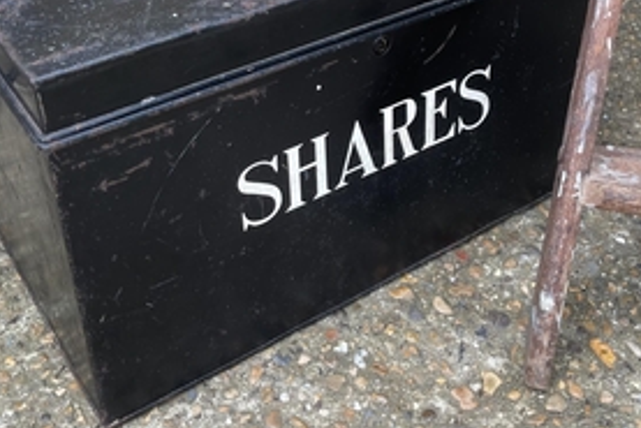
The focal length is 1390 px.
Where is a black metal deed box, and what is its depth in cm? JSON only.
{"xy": [251, 72], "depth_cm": 119.3}
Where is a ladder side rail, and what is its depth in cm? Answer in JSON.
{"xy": [602, 10], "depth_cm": 117.6}
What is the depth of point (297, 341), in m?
1.371
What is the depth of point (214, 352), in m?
1.313
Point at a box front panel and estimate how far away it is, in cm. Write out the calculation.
Location: (311, 181)
Edge pixels: (84, 311), (579, 33)
Size in the image = √((579 − 84)² + (311 − 33)²) = 568 px
Real size ≈ 52.8 cm
Distance from the camera = focal length × real size ÷ size in the image = 1390 × 52.8 ÷ 568 = 129.2 cm
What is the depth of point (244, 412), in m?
1.299
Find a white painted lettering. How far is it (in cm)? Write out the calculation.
Location: (362, 149)
Edge pixels: (241, 216), (491, 79)
Size in the image = √((491 − 241)² + (216 − 79)²) = 285 px
Real size ≈ 27.1 cm
Distance from the camera = focal length × real size ÷ size in the image = 1390 × 27.1 ÷ 285 = 132.2 cm
